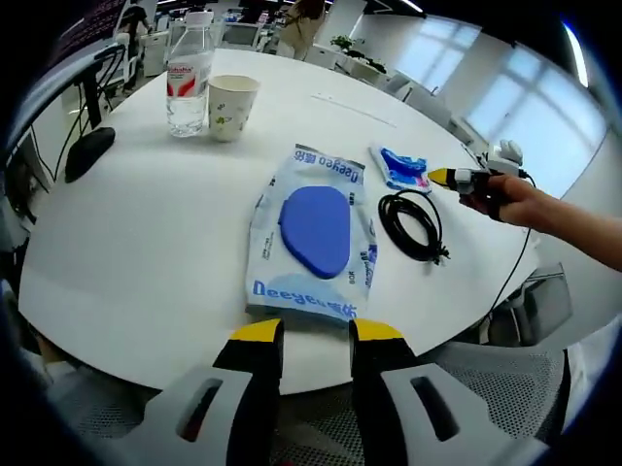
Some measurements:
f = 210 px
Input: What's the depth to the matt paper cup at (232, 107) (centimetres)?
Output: 19
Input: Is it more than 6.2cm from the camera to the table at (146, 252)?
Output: Yes
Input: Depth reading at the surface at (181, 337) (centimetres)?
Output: 11
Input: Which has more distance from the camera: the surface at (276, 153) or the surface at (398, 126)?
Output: surface at (398, 126)
